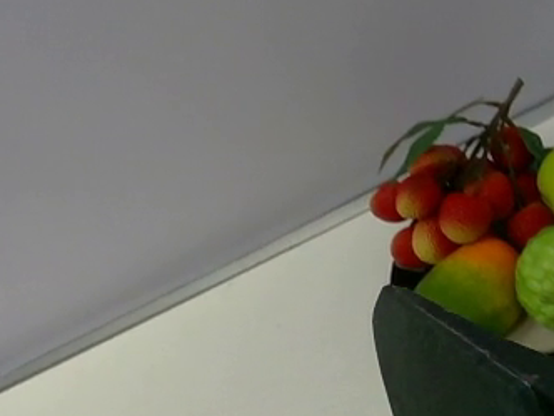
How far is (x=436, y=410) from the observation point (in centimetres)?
11.7

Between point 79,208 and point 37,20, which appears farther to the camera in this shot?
point 79,208

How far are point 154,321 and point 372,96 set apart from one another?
1.224 ft

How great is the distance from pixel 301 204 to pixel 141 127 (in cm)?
20.7

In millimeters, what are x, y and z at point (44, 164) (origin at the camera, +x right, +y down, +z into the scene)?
(-240, -45, 654)

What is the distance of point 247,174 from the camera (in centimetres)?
70.3

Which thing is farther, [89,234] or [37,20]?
[89,234]

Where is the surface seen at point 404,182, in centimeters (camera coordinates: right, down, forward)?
(10.3, -2.1, 56.5)

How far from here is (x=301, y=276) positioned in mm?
709

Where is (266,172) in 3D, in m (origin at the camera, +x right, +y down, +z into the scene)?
(-0.013, -0.037, 0.705)

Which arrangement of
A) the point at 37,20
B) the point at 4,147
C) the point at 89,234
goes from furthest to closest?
the point at 89,234, the point at 4,147, the point at 37,20

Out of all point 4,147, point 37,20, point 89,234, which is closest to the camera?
point 37,20

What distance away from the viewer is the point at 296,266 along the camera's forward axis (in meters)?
0.721

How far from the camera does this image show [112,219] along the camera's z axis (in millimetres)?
724

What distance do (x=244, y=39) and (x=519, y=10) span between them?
0.791 feet

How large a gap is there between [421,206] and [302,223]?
8.82 inches

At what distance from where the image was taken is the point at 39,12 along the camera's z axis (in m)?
0.536

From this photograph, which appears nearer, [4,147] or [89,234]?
[4,147]

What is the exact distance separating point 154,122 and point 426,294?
299 mm

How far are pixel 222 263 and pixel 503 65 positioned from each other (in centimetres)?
36.5

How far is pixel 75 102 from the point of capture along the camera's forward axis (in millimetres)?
606

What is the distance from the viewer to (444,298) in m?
0.514

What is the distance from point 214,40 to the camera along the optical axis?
1.914 ft
